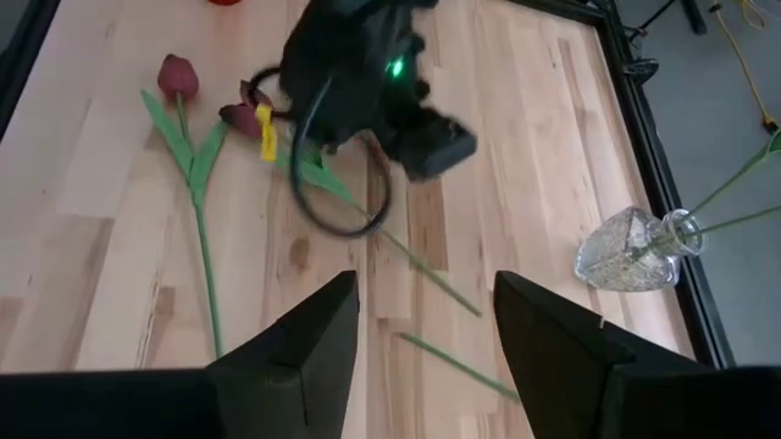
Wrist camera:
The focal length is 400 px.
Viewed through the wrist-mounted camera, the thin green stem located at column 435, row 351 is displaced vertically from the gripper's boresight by 19.5 centimetres down.
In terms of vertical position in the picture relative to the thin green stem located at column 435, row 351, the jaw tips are further up.
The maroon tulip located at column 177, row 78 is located 37.7 centimetres from the end effector's fingertips.
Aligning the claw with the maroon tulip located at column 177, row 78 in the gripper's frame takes 22.2 centimetres to the left and 5.1 centimetres up.
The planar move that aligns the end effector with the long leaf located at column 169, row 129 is 23.0 centimetres to the left and 0.5 centimetres up.
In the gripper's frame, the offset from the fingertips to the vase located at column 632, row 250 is 22.0 centimetres to the right, 10.9 centimetres down and 25.9 centimetres forward.
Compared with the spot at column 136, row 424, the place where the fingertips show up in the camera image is higher.
